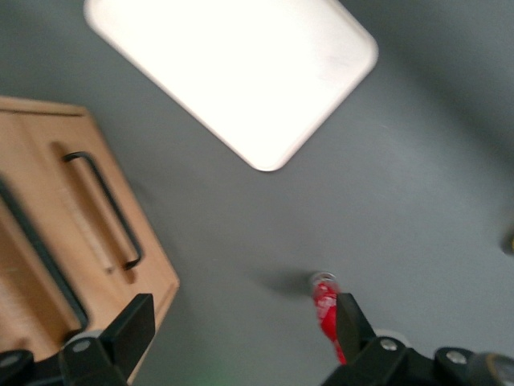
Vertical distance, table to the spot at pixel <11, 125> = 7.3 in
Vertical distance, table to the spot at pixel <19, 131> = 7.1 in
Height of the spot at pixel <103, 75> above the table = 0.0 in
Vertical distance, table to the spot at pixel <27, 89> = 0.0 in
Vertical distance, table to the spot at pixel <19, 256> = 10.7 in
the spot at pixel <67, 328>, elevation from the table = 10.8 in
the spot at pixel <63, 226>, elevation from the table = 7.8 in
